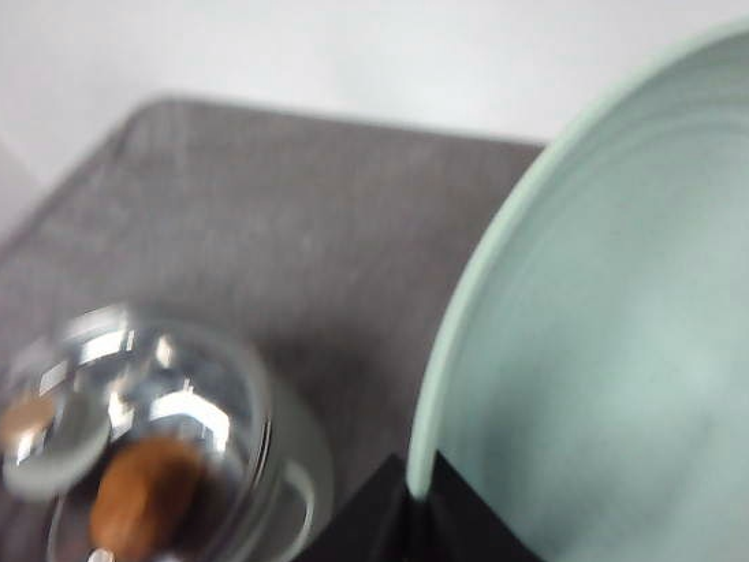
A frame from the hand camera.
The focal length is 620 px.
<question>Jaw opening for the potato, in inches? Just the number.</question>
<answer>2.4</answer>
